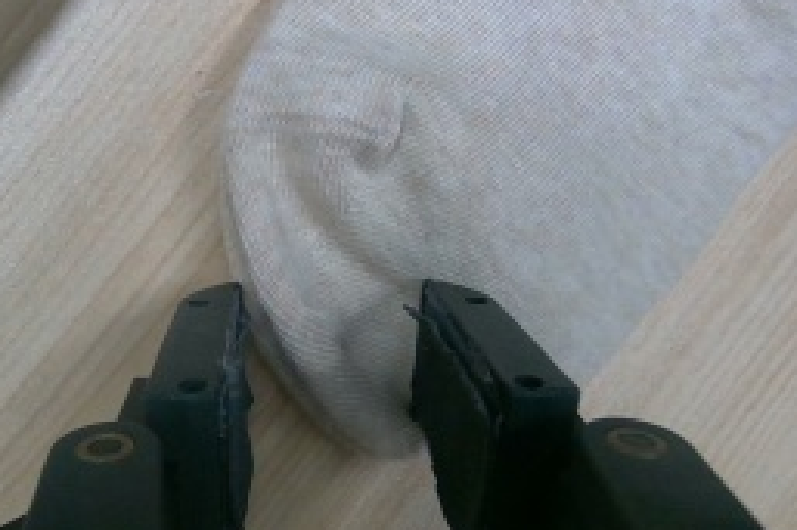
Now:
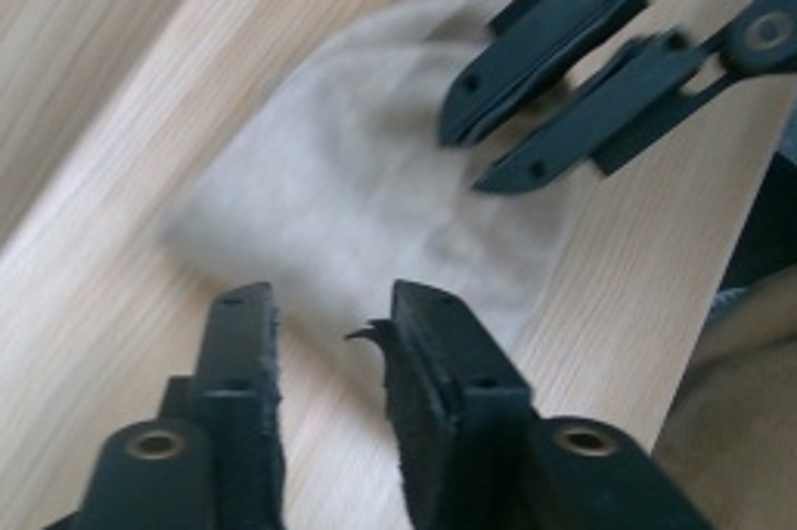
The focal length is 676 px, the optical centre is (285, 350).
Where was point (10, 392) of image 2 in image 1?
[169, 108]
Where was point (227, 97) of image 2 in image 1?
out of view
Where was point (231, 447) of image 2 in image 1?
on the gripper
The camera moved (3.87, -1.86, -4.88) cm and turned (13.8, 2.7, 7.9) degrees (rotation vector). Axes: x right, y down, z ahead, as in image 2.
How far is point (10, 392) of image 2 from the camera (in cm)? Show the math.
In image 1: (169, 108)
Lens distortion: small
Corrected for the turn = (169, 108) rotated by (-13.8, -2.7, -7.9) degrees = (123, 298)
Disparity in x = 123 − 10 = 113 px
Pixels from centre = 123 − 285 = -162 px
Depth = (focal length × move right − pixels from centre × move ahead) ÷ disparity = (676 × 3.87 − (-162) × (-4.88)) ÷ 113 = (2616.12 − 790.56) ÷ 113 = 1825.56 ÷ 113 = 16.2 cm
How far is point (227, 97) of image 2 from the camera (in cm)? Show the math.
In image 1: out of view, so can't triangulate
Depth by eye ≈ 18.2 cm
